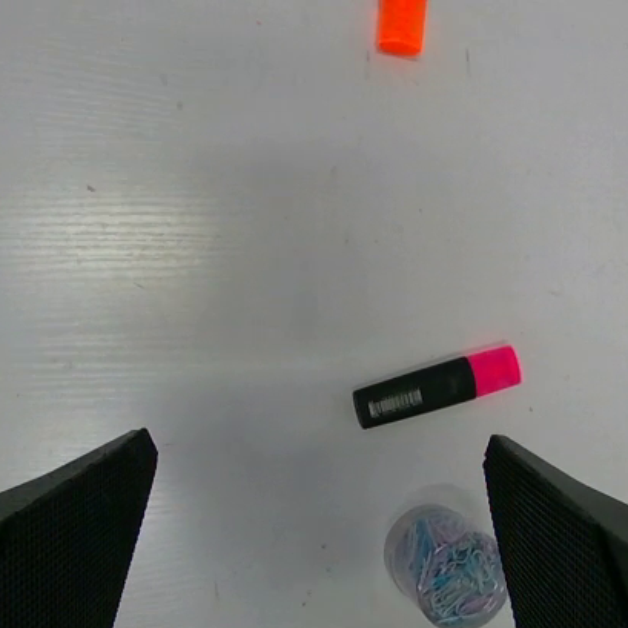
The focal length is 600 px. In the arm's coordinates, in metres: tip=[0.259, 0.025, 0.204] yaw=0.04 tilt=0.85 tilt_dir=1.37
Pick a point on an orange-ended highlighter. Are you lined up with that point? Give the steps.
Orange-ended highlighter: at (392, 26)
Going straight down, the gripper lands at: (241, 382)
Gap right in the image ≈ 0.082 m
Gap up in the image ≈ 0.201 m
Image right, in the arm's axes = (cos(yaw), sin(yaw)) = (cos(0.04), sin(0.04)) = (0.999, 0.040)
Image up, in the arm's axes = (-sin(yaw), cos(yaw)) = (-0.040, 0.999)
Move = gap right × image right + gap up × image up = 0.082 × (0.999, 0.040) + 0.201 × (-0.040, 0.999) = (0.074, 0.204) m
Target = tip + move = (0.259, 0.025) + (0.074, 0.204) = (0.333, 0.229) m
Distance to move = √(0.074² + 0.204²) = 0.217 m
Lined up (within 0.02 m)? 0.217 ≥ 0.02, so no
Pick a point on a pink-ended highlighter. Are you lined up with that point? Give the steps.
Pink-ended highlighter: at (459, 380)
Going straight down, the gripper lands at: (241, 382)
Gap right in the image ≈ 0.128 m
Gap up in the image ≈ 0.001 m
Image right, in the arm's axes = (cos(yaw), sin(yaw)) = (cos(0.04), sin(0.04)) = (0.999, 0.040)
Image up, in the arm's axes = (-sin(yaw), cos(yaw)) = (-0.040, 0.999)
Move = gap right × image right + gap up × image up = 0.128 × (0.999, 0.040) + 0.001 × (-0.040, 0.999) = (0.128, 0.006) m
Target = tip + move = (0.259, 0.025) + (0.128, 0.006) = (0.387, 0.031) m
Distance to move = √(0.128² + 0.006²) = 0.128 m
Lined up (within 0.02 m)? 0.128 ≥ 0.02, so no
